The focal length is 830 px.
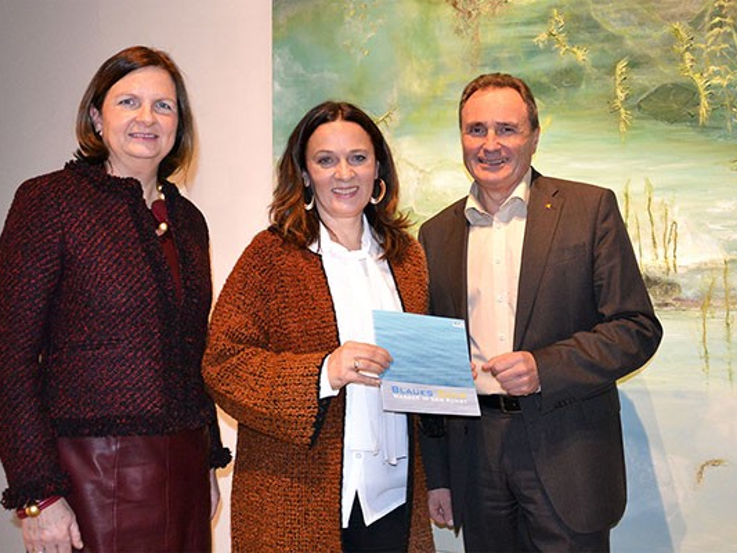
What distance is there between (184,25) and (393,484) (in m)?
2.35

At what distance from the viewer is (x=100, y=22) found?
375 cm

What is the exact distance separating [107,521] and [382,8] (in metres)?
2.21

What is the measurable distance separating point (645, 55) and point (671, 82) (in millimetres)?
129

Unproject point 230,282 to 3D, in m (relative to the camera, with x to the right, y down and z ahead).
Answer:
(-0.34, 0.02, 2.04)

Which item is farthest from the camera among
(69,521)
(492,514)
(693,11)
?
(693,11)

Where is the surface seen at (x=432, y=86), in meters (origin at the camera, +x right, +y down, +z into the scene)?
(0.24, -0.73, 3.18)

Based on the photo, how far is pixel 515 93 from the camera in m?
2.47

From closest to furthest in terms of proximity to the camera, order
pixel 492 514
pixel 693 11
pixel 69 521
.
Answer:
pixel 69 521
pixel 492 514
pixel 693 11

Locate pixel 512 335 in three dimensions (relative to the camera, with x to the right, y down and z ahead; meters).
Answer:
(0.40, 0.16, 2.31)

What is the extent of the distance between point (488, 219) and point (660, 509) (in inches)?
48.8

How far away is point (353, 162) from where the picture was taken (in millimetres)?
2127

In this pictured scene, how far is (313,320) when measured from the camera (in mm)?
1995

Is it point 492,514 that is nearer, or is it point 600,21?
point 492,514

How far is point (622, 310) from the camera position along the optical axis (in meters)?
2.22

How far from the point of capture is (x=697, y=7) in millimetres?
2820

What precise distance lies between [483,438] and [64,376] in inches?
43.6

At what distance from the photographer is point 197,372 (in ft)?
6.70

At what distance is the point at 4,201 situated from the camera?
3.97 m

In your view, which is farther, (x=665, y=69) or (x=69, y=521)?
(x=665, y=69)

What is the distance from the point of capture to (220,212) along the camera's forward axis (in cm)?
351

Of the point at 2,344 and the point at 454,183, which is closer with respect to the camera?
the point at 2,344

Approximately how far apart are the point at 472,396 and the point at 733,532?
1.36 metres
